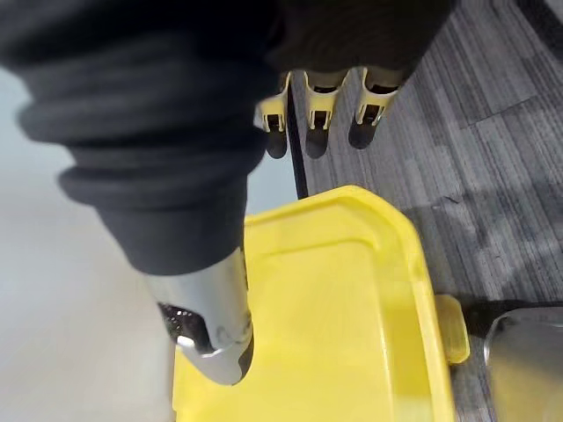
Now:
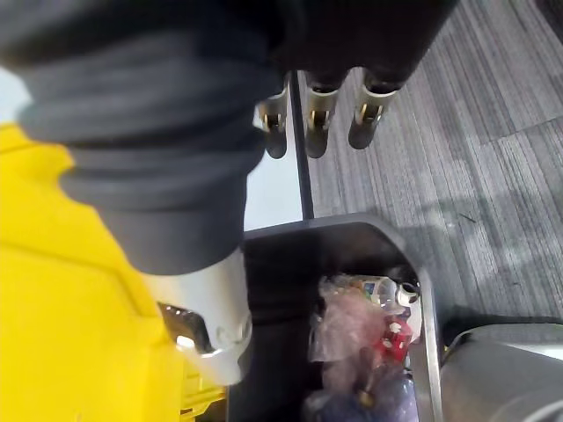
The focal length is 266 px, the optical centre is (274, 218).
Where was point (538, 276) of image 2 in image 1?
[518, 249]
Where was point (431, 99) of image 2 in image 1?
[413, 90]
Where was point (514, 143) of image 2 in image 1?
[490, 126]
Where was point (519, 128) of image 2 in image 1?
[495, 111]
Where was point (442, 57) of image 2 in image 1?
hidden
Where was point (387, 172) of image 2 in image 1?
[376, 162]
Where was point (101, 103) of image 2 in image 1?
on the gripper
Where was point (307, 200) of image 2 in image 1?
[303, 195]
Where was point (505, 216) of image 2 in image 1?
[485, 195]
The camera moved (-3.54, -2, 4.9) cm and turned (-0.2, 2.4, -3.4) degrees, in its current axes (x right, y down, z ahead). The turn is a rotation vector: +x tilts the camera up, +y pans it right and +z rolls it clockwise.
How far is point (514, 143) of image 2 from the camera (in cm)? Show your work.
In image 1: (490, 126)
Lens distortion: small
With the camera's turn undone = (490, 126) rotated by (0.2, -2.4, 3.4) degrees = (477, 140)
Parallax in x = 477 - 514 = -37 px
Pixels from centre = 477 - 274 = 203 px
Depth = (focal length * move right - pixels from centre * move ahead) / parallax = (266 * (-3.54) - 203 * 4.9) / (-37) = (-941.64 - 994.7) / (-37) = -1936.34 / (-37) = 52.3 cm
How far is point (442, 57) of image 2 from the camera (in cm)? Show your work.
In image 1: hidden, so can't triangulate
Estimated depth: about 66.2 cm
